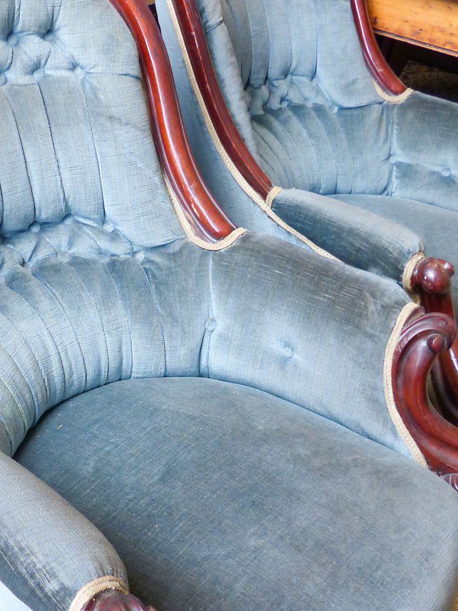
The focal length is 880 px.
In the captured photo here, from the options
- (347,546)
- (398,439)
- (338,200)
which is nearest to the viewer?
(347,546)

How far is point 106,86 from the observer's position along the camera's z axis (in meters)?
1.23

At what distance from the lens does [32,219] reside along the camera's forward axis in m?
1.20

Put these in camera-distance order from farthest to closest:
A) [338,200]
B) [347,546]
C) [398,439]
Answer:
[338,200], [398,439], [347,546]

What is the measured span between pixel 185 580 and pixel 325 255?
549 millimetres

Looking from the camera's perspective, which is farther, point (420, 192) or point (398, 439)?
point (420, 192)

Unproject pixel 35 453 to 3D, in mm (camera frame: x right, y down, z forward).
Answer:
(-246, 188, 1083)

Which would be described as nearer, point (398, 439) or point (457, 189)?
point (398, 439)

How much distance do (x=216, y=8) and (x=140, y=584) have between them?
1043 mm

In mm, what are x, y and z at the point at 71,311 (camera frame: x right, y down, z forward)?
(-216, 8, 1194)

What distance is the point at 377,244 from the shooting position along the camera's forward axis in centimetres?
137

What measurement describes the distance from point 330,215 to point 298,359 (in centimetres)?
31

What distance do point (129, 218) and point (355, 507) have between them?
1.70 ft

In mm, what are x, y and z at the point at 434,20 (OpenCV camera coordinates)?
(419, -584, 1938)

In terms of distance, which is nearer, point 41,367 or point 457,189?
point 41,367

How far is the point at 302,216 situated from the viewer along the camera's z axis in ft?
4.83

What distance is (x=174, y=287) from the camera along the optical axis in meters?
1.26

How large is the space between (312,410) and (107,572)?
1.79 feet

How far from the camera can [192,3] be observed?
152 cm

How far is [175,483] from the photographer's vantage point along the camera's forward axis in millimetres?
1039

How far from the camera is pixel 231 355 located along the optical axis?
1282 mm

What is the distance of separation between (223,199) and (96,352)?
450mm

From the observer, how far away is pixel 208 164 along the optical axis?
1.55 meters
